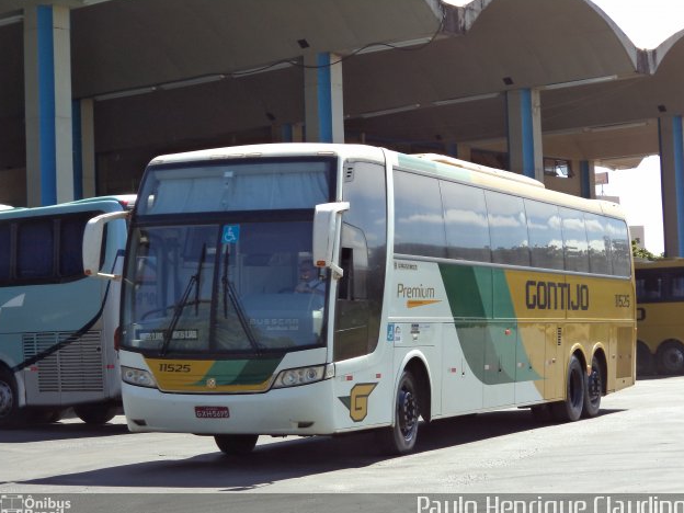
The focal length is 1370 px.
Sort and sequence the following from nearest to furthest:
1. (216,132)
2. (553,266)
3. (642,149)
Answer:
(553,266) < (216,132) < (642,149)

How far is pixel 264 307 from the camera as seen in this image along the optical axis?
41.5 feet

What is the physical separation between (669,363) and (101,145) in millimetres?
21869

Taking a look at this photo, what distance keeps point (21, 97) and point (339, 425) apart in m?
29.5

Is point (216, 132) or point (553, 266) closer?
point (553, 266)

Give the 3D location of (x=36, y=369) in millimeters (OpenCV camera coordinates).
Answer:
(-4307, 1601, 19327)

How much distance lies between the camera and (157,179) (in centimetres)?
1361

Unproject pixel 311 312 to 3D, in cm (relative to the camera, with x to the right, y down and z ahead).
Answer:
(-28, 52, 1255)

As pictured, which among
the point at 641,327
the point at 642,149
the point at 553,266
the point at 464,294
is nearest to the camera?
the point at 464,294

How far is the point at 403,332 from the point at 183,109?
1230 inches

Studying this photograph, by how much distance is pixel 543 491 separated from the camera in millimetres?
10452

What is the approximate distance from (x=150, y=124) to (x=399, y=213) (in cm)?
3217

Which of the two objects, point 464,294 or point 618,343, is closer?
point 464,294

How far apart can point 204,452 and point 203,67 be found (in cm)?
2102

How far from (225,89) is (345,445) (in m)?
28.4

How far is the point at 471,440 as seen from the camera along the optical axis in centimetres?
1655

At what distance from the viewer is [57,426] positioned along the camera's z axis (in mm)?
20935

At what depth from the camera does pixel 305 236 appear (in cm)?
1275

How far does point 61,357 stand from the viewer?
19.1 metres

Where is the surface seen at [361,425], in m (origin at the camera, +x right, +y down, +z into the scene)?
(0.18, 1.61, 13.02)

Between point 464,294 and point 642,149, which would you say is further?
point 642,149

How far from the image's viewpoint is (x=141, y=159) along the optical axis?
5003 cm

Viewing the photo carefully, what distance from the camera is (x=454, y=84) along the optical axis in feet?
133
